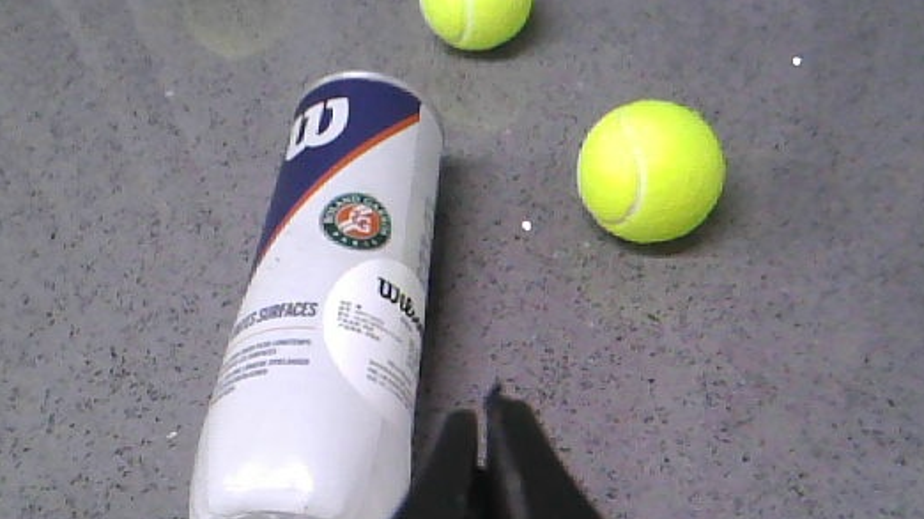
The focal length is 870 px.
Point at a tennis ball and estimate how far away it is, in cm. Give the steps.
Location: (652, 163)
Edges: (577, 170), (724, 170)
Span in pixels = 724 - 577 = 147 px
True span ~ 6.5 cm
Depth = focal length * true span / span in pixels = 870 * 6.5 / 147 = 38.5 cm
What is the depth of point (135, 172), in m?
0.474
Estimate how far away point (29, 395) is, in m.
0.380
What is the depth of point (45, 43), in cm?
56.4
